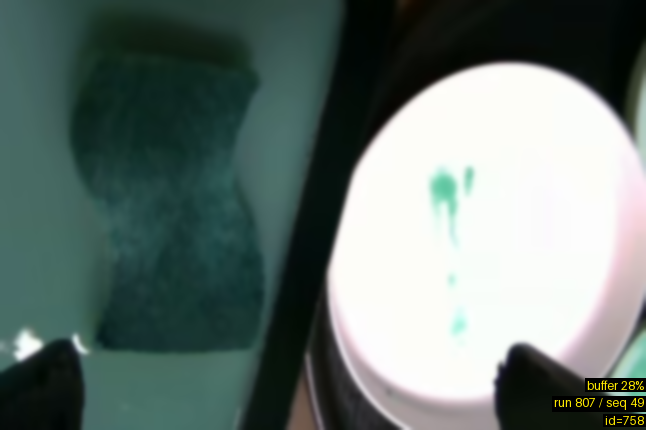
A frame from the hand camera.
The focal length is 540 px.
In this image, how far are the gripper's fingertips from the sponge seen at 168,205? 0.122 meters
